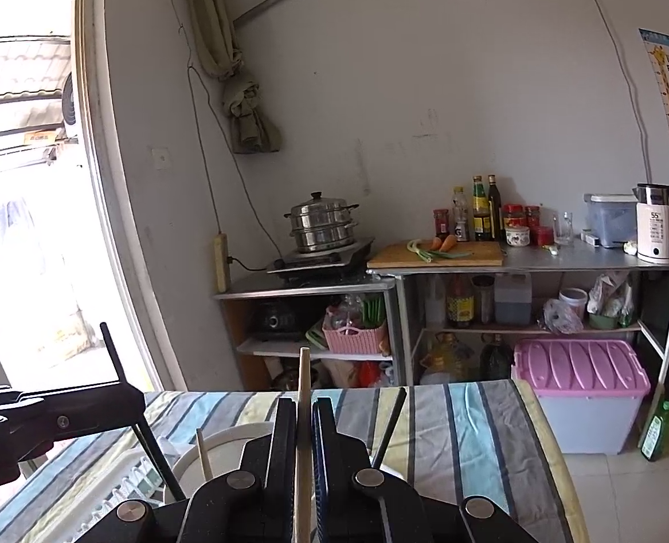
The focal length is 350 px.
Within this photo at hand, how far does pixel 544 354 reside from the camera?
115.7 cm

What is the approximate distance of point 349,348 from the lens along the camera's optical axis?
1.24 m

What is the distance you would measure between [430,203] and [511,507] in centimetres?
132.3

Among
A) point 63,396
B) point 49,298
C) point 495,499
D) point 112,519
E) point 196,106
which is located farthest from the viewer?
point 49,298

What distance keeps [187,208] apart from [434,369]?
1.15 meters

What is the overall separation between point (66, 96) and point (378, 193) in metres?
2.16

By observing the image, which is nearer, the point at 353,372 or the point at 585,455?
the point at 585,455

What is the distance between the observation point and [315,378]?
1496mm

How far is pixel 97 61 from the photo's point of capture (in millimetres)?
942

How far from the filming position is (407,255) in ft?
3.93

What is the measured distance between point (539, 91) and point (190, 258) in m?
1.58

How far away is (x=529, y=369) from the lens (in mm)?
1091

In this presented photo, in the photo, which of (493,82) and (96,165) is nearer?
(96,165)

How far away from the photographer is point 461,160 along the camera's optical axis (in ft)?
4.44

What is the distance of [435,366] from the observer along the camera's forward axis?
1.30 m

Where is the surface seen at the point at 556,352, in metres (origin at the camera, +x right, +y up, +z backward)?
(0.862, -0.275, -1.139)

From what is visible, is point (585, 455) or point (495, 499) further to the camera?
point (585, 455)

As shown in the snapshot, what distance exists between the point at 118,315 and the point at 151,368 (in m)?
0.25

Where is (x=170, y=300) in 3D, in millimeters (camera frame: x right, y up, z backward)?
(-599, -97, -1194)

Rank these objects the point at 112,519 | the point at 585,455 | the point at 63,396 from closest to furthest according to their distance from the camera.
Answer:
the point at 112,519
the point at 63,396
the point at 585,455

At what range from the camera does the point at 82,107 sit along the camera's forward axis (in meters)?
0.97

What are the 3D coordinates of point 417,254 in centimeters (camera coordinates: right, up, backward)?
(28.1, 6.1, -117.5)

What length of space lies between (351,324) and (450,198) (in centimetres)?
68.0
